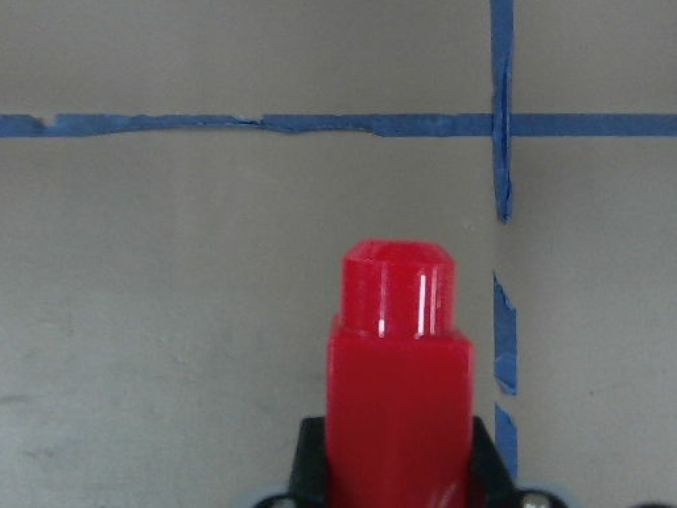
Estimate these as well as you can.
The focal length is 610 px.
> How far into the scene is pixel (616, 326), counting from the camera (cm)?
~27 cm.
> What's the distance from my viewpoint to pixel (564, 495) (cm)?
~28 cm.
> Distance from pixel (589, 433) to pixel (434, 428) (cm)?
~18 cm.
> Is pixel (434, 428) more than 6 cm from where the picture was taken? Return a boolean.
True
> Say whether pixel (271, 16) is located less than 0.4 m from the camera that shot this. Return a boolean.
True
